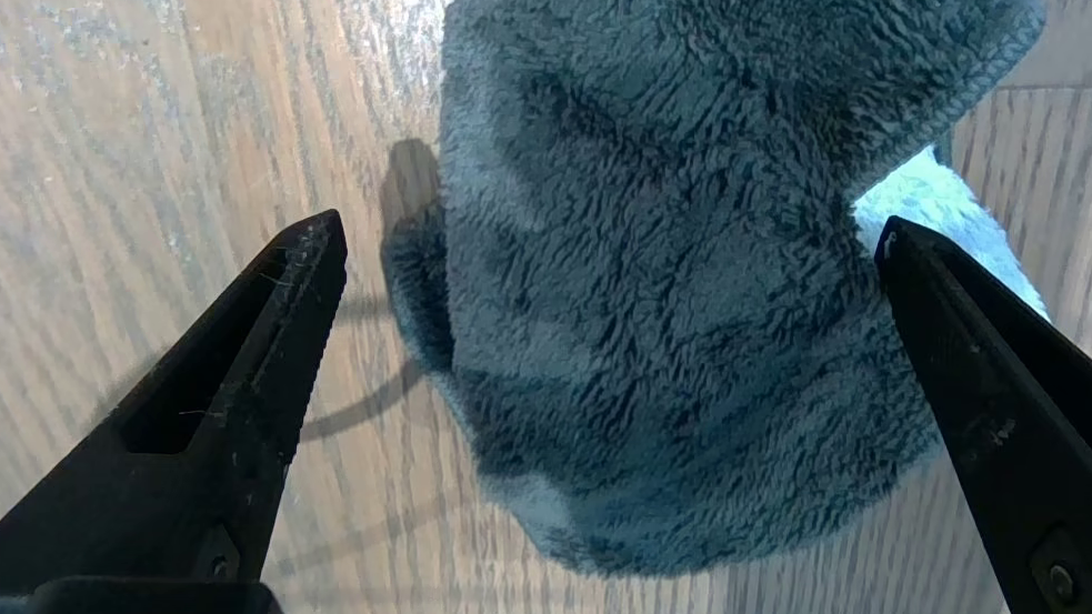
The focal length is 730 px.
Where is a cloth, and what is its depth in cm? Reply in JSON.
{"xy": [687, 232], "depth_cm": 12.3}
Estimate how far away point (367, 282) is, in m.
0.18
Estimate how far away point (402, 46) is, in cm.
15.5
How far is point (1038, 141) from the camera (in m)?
0.15
